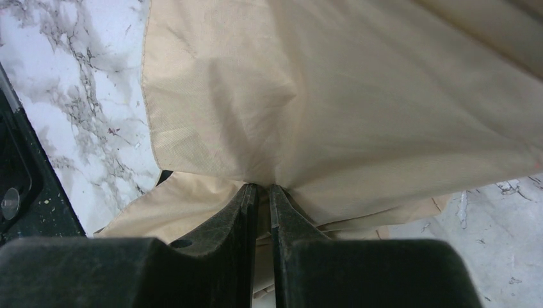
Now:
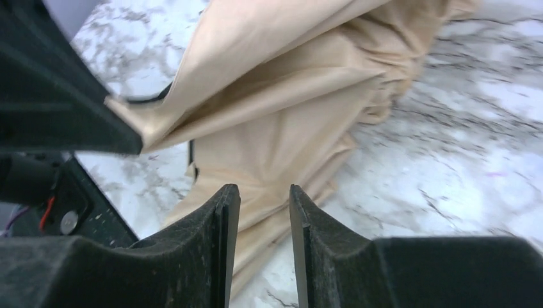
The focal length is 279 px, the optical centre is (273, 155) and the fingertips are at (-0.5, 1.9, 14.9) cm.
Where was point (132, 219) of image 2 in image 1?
[85, 217]
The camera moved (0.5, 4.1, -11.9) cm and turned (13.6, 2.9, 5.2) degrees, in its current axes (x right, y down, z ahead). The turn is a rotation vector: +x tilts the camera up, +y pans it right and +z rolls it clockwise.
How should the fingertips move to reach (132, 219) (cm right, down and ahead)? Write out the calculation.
Same point in image 1: (85, 217)
Lens distortion: small
Without the rotation = (85, 217) rotated by (-13.6, -2.9, -5.2) degrees = (54, 317)
Disparity in y = 317 - 219 = 98 px
Pixels from centre = 317 - 155 = 162 px
Depth = (focal length × move down - pixels from centre × move ahead) / disparity = (279 × 4.1 - 162 × (-11.9)) / 98 = (1143.9 - (-1927.8)) / 98 = 3071.7 / 98 = 31.3 cm
Right of the camera = (x - centre x) × depth / focal length = (132 - 273) × 31.3 / 279 = -15.8 cm
Down from the camera = (y - centre y) × depth / focal length = (219 - 155) × 31.3 / 279 = 7.2 cm
Offset = (right, down, depth) - fingertips = (-15.8, 7.2, 31.3) - (-0.5, 1.9, 14.9) = (-15.3, 5.3, 16.4) cm
Would the fingertips close on that exact spot? no
